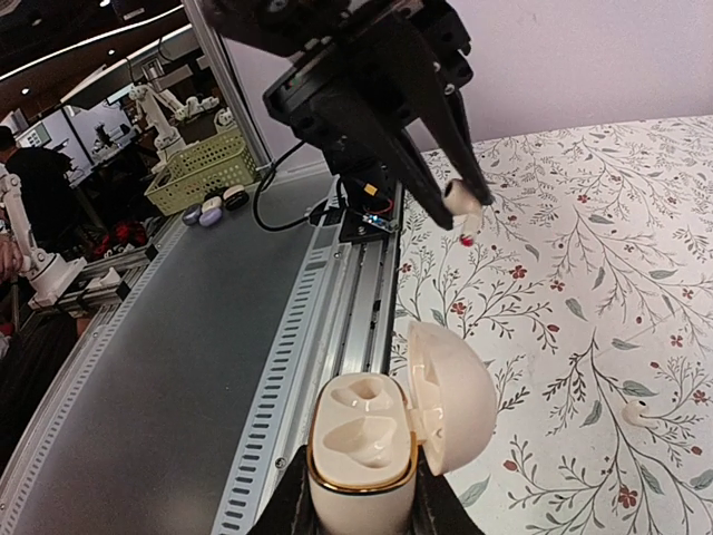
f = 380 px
### Which one's further back, the spot at pixel (347,230) or the spot at pixel (257,377)?
the spot at pixel (347,230)

### Depth order question: does the spot at pixel (206,395) come after the spot at pixel (328,107) going away from the camera?
yes

### camera to the spot at pixel (80,401) distance pls
about 42.8 centimeters

### Give me the direct distance from the spot at pixel (212,103) to the spot at pixel (257,377).
about 103.7 centimeters

